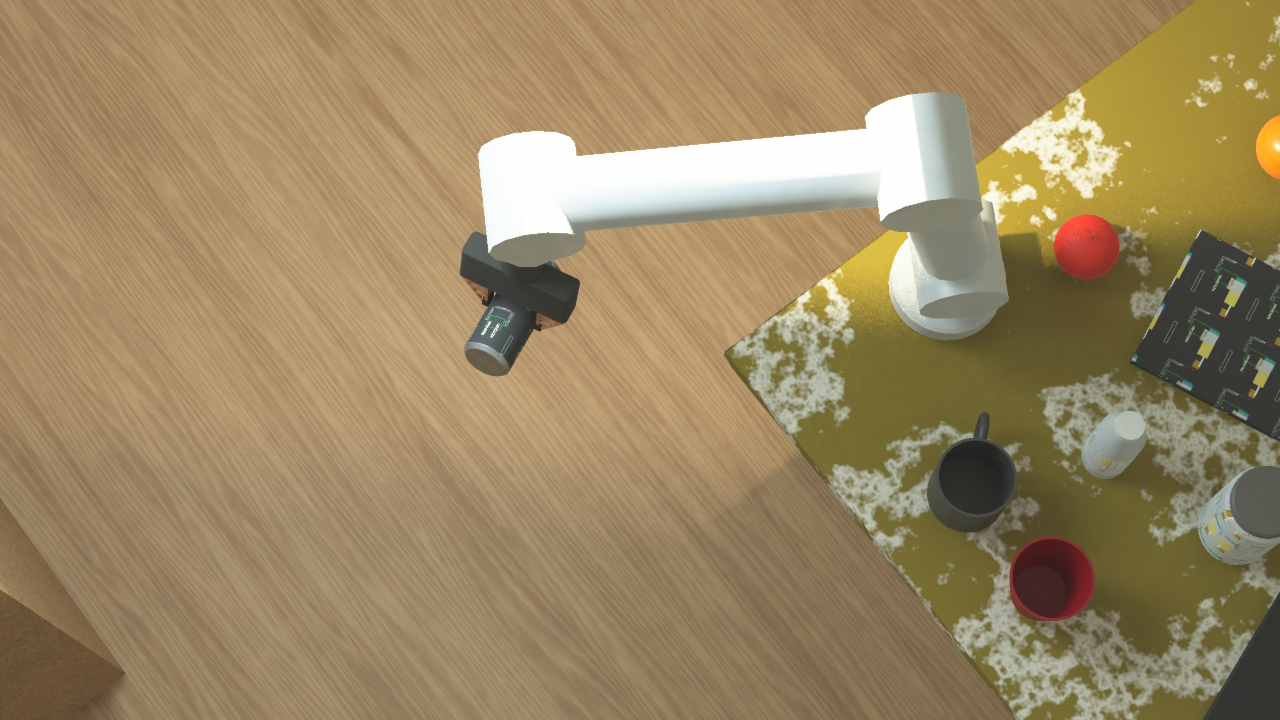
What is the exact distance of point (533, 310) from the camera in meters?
2.516

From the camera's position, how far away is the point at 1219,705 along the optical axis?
99.90 inches

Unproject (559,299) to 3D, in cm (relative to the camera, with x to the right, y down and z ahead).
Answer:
(-8.1, -6.1, 247.5)

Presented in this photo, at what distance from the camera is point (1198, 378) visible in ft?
8.629

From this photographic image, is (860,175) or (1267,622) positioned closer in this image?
(860,175)

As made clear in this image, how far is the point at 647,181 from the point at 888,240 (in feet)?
1.516

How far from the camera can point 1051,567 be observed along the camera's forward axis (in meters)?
2.579

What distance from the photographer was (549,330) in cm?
334.2

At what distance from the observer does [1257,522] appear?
244.8 cm

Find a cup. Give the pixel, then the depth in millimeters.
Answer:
(1051, 579), 2579 millimeters

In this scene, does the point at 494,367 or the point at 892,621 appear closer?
the point at 494,367

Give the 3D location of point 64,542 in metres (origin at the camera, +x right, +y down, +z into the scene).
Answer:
(-0.764, 0.242, 3.266)

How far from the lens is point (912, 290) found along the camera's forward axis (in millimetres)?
2628

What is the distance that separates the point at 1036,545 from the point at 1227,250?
41.2cm

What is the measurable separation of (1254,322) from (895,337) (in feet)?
1.266

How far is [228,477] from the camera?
3.289 meters

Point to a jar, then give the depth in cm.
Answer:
(1243, 517), 244.9 cm

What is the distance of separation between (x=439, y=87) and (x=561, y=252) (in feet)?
3.616
